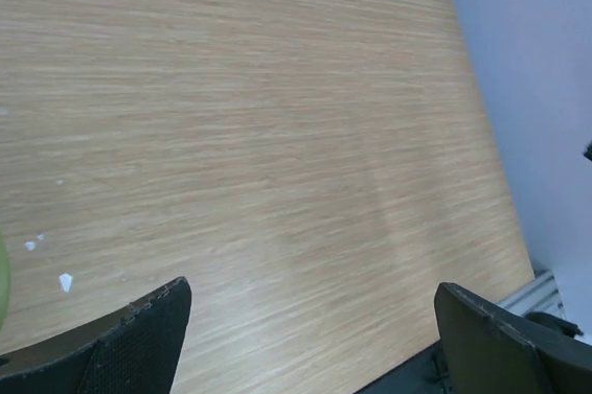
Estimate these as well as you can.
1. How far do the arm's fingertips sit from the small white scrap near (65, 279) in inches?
12.0 in
